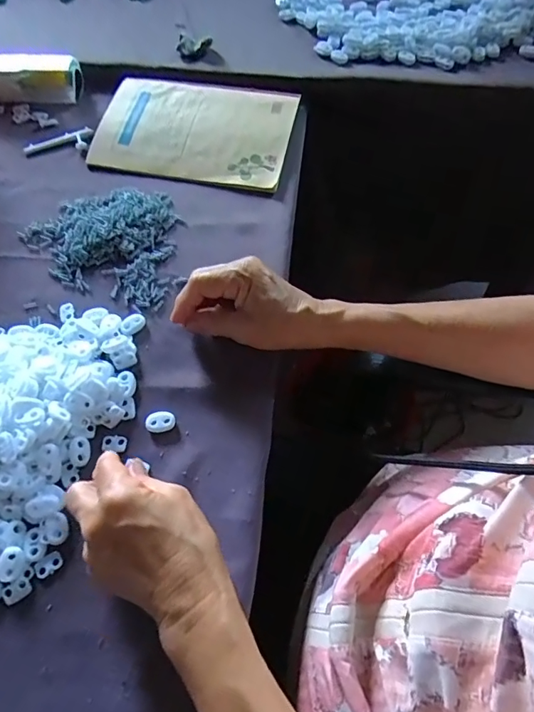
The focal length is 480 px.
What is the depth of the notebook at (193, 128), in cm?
52.1
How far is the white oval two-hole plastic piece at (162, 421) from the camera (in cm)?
37.4
